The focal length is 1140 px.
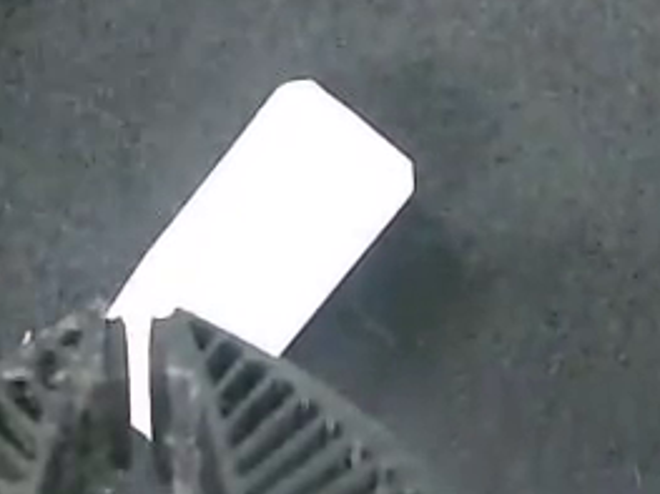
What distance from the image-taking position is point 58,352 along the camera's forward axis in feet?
0.40

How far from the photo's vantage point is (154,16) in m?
0.17

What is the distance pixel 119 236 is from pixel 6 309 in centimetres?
2.0

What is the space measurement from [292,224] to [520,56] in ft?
0.16

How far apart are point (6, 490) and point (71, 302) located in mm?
72

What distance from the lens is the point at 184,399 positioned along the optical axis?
118 mm

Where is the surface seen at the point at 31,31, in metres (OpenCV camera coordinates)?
(-0.045, -0.033, 0.170)

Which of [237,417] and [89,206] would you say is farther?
[89,206]

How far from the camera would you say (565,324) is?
172mm

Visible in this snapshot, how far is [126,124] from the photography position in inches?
6.68

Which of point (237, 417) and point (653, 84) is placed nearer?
point (237, 417)

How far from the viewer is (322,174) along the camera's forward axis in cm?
15.5

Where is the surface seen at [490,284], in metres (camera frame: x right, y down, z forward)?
(0.024, 0.005, 0.172)

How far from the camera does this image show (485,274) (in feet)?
0.56

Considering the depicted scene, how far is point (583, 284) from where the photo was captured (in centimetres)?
17.3

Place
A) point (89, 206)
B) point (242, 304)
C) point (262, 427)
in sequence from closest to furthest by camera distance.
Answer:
point (262, 427)
point (242, 304)
point (89, 206)

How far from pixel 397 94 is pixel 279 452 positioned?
79 millimetres

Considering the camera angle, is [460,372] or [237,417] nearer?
[237,417]

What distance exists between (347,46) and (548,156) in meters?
0.03

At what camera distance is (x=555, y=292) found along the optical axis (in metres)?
0.17

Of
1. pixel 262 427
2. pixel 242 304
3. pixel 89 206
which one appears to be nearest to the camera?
pixel 262 427

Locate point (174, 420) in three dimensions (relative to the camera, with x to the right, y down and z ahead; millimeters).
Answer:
(-17, 18, 121)

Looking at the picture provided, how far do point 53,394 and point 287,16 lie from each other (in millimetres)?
80
